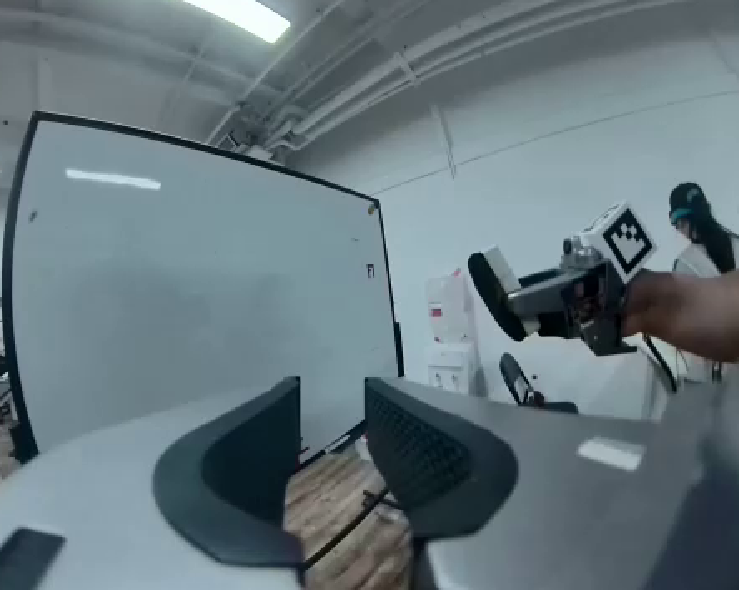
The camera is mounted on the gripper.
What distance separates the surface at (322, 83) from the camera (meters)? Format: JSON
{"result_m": 1.94}
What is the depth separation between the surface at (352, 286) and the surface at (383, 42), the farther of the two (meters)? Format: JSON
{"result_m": 0.65}
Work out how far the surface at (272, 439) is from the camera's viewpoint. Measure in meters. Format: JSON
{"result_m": 0.08}
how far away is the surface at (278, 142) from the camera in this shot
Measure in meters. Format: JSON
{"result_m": 2.15}
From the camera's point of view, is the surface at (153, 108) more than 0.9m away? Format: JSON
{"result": true}
